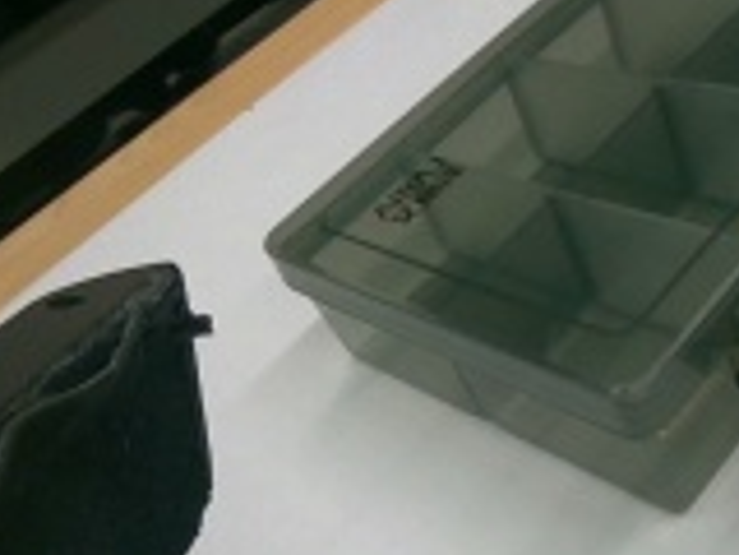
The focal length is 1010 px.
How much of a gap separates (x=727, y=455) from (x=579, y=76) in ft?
0.42

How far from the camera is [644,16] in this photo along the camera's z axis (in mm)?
324

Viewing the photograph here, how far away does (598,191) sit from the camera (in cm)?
26.1

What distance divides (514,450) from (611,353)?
0.06 metres

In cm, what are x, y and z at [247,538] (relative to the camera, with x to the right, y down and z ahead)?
(-3.1, 6.9, 27.2)

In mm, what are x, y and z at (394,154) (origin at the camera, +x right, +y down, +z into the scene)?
(9, -35, 297)

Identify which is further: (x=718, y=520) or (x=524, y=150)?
(x=524, y=150)

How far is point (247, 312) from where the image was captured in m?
0.35

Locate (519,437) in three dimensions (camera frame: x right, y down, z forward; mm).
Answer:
(39, 41, 253)

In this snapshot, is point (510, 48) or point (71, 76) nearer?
point (510, 48)

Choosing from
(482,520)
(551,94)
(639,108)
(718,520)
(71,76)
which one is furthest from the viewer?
(71,76)

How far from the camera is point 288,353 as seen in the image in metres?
0.32

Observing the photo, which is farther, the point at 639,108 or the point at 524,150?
the point at 524,150

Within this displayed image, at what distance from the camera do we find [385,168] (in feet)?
0.96

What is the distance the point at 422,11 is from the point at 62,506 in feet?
1.38

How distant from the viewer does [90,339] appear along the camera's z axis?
86mm

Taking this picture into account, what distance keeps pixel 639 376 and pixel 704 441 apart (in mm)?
35

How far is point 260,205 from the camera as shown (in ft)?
1.32

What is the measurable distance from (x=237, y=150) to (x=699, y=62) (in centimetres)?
22.1

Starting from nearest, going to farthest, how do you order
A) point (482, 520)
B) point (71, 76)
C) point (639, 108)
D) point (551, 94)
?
point (482, 520)
point (639, 108)
point (551, 94)
point (71, 76)

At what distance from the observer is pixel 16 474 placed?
75mm

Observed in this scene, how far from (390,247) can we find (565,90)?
0.08m

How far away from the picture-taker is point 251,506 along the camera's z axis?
28.0cm
